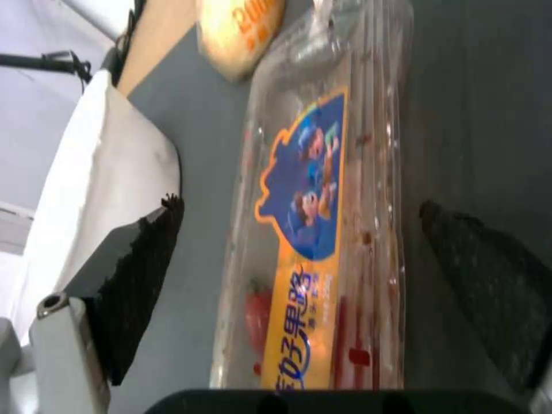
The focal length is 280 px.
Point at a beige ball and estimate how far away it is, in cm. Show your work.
Position in the image: (238, 29)
Opposite edges: (199, 39), (270, 39)
Size in pixels = 270 - 199 = 71 px
Physical size ≈ 6.4 cm
Distance from the camera = focal length · physical size / size in pixels = 280 · 6.4 / 71 = 25.2 cm
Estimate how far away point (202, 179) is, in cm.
26.7
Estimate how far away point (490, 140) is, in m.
0.12
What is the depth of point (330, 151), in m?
0.15
